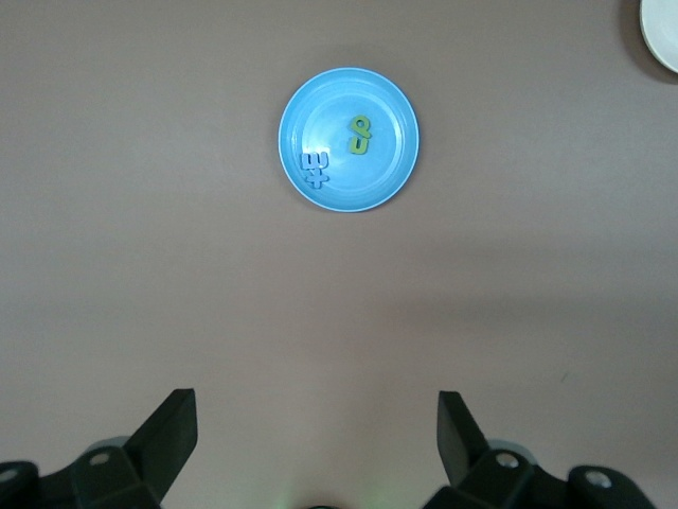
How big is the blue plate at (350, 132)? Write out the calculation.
Real size ≈ 20.0 cm
Edge pixels: (348, 68), (348, 211)
Size in pixels = 211 - 68 = 143 px
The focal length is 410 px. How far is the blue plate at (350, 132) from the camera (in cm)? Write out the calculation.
Depth = focal length · real size / size in pixels = 410 · 20.0 / 143 = 57.3 cm
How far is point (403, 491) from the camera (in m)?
0.697
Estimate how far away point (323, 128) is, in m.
0.600
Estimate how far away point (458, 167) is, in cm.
60.7
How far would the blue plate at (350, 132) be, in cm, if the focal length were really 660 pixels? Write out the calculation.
Depth = focal length · real size / size in pixels = 660 · 20.0 / 143 = 92.3 cm
